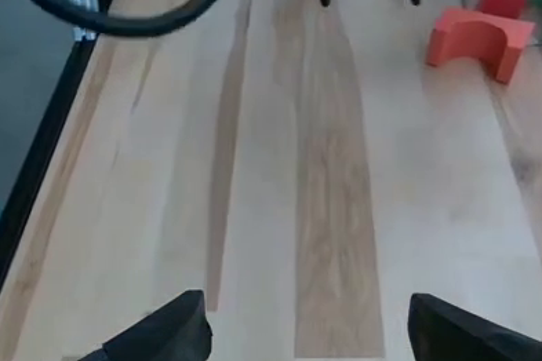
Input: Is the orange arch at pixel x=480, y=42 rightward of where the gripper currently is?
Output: yes
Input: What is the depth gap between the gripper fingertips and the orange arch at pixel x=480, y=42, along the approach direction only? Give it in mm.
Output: 250 mm
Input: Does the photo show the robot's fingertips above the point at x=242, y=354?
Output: yes
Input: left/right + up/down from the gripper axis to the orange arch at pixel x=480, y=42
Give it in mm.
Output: right by 139 mm; up by 71 mm
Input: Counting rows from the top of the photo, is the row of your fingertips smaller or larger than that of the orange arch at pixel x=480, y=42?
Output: larger
